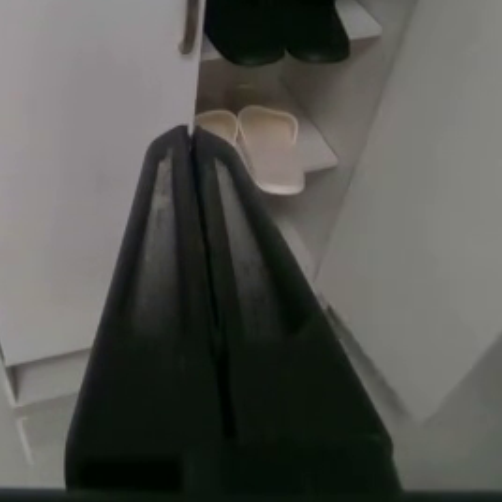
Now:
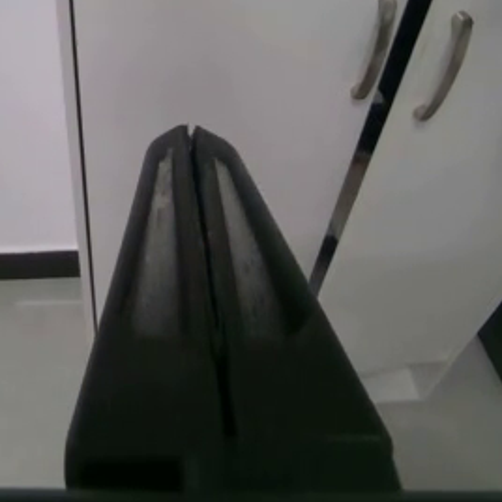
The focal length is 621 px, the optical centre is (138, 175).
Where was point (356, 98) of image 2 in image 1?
[184, 52]
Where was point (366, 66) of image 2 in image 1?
[185, 22]
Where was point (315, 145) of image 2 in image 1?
[158, 104]
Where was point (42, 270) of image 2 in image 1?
out of view
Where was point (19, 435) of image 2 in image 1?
out of view
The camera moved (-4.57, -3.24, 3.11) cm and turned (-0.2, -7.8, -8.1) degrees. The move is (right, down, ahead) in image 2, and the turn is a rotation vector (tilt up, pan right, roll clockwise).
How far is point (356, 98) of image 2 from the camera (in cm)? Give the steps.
Same point in image 1: (184, 52)
Lens distortion: small
Corrected for the turn = (184, 52) rotated by (0.2, 7.8, 8.1) degrees = (288, 61)
Disparity in x = 288 - 356 = -68 px
Pixels from centre = 288 - 138 = 150 px
Depth = (focal length * move right - pixels from centre * move ahead) / disparity = (621 * (-4.57) - 150 * 3.11) / (-68) = (-2837.97 - 466.5) / (-68) = -3304.47 / (-68) = 48.6 cm
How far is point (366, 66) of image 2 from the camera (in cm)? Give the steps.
Same point in image 1: (185, 22)
Lens distortion: small
Corrected for the turn = (185, 22) rotated by (0.2, 7.8, 8.1) degrees = (293, 31)
Disparity in x = 293 - 366 = -73 px
Pixels from centre = 293 - 138 = 155 px
Depth = (focal length * move right - pixels from centre * move ahead) / disparity = (621 * (-4.57) - 155 * 3.11) / (-73) = (-2837.97 - 482.05) / (-73) = -3320.02 / (-73) = 45.5 cm
